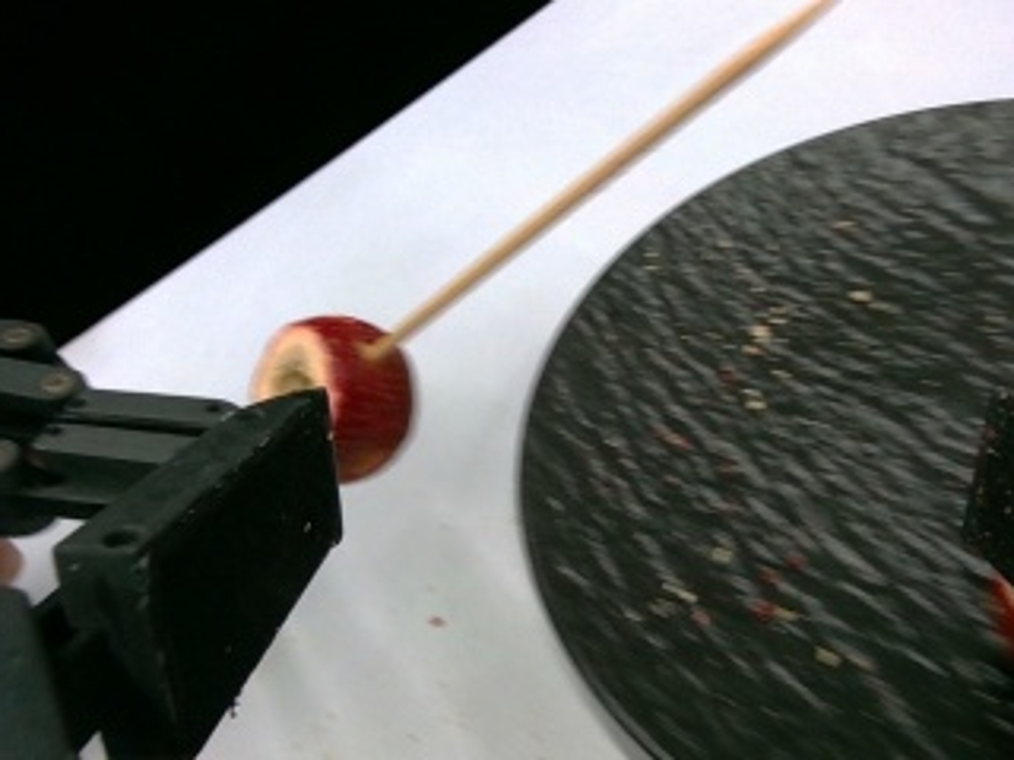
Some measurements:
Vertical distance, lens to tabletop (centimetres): 15.8
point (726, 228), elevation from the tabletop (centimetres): 2.0
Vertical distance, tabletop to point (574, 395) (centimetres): 2.1
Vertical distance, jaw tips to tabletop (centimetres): 7.3
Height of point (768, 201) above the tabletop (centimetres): 2.0
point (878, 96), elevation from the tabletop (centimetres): 0.0
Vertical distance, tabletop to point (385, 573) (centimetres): 0.0
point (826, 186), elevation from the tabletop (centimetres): 2.0
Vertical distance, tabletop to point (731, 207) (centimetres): 2.2
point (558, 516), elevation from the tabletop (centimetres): 2.1
